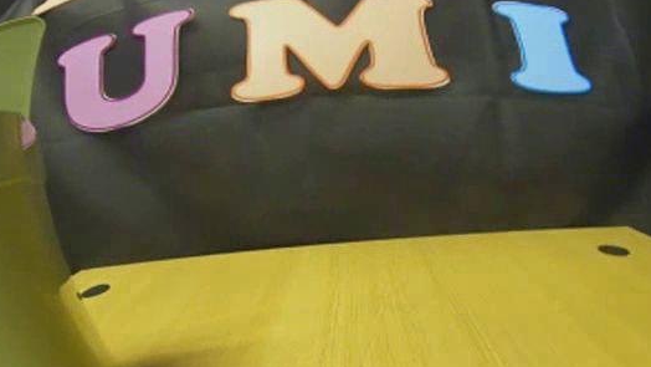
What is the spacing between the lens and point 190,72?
0.663 meters

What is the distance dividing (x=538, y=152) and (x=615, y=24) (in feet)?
1.174

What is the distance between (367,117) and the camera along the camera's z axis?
26.51 inches

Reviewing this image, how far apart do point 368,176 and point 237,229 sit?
0.910 feet

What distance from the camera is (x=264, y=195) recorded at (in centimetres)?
72.8

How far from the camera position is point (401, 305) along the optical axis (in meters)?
0.449

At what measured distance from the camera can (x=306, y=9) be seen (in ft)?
2.043

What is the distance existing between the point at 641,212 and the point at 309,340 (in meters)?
0.757

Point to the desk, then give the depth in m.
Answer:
(488, 334), 0.370 m

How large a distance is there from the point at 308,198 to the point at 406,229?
0.646 ft

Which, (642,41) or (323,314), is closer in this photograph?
(323,314)

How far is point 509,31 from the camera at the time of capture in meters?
0.608

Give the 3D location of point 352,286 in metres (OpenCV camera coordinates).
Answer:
(0.035, 0.159, 0.516)

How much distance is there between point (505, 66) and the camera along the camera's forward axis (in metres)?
0.623

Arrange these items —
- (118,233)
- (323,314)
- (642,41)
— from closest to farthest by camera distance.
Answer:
(323,314) < (642,41) < (118,233)

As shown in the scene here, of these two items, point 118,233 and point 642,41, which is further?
point 118,233

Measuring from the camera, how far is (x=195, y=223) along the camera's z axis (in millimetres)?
756

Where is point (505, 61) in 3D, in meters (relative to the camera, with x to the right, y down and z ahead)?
(0.298, -0.267, 0.622)
